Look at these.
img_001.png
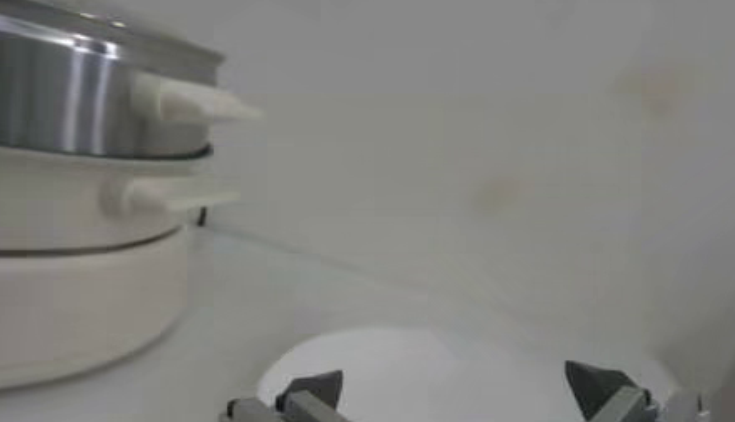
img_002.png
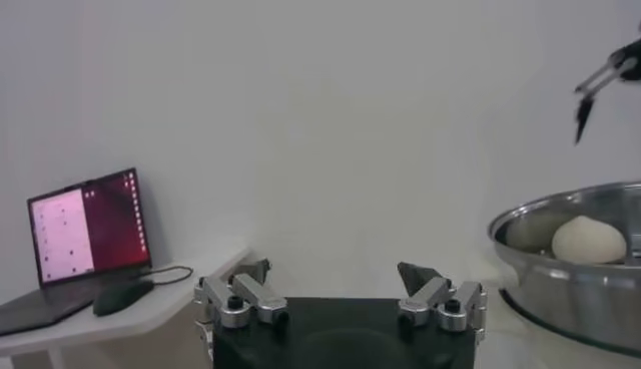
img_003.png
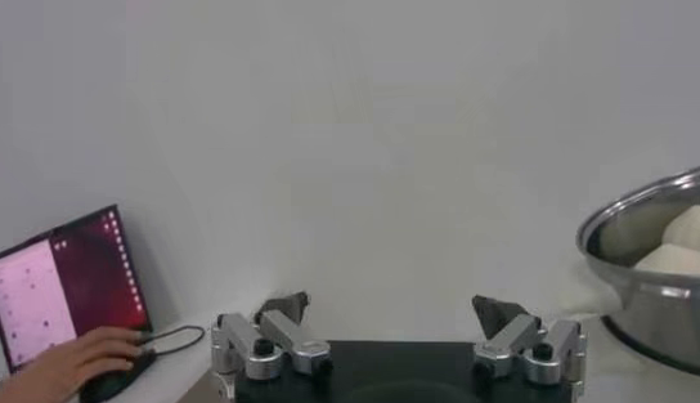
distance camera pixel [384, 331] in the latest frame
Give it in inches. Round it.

30

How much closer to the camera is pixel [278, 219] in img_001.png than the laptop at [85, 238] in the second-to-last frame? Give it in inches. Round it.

5

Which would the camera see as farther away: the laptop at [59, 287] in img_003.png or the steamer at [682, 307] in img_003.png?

laptop

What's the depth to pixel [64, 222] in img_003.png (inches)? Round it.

35

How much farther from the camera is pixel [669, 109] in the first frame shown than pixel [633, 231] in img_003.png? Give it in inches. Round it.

8

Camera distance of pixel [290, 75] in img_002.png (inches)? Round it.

29

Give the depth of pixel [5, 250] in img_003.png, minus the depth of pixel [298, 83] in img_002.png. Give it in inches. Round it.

7

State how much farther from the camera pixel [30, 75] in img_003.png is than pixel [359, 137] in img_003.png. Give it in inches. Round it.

5

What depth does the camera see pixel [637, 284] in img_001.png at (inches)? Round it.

26

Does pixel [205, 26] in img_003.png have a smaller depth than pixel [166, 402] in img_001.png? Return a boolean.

False

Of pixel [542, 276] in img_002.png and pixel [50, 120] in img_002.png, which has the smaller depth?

pixel [542, 276] in img_002.png

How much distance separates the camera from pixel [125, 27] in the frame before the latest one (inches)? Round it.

32

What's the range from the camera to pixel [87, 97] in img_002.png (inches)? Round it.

33

